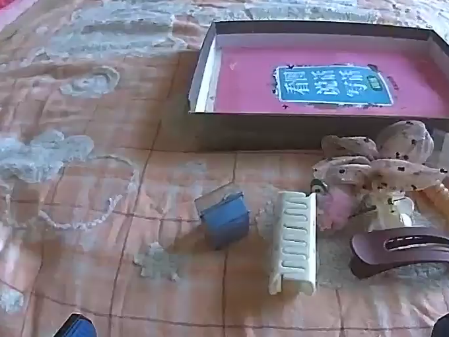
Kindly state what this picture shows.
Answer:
The picture shows a shallow open box, a small blue item, a cream slotted object, a spotted fabric bow and a dark purple hair clip on a patterned orange-pink cloth.
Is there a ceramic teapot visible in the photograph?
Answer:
No, there is no ceramic teapot visible in the photograph.
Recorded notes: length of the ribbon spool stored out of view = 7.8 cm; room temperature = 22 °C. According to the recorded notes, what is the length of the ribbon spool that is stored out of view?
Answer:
7.8 cm
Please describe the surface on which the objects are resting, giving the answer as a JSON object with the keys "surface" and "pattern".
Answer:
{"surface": "fabric cover", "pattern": "checked lines with pale decorative motifs"}
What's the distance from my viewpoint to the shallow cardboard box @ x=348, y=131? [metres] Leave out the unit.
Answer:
0.339
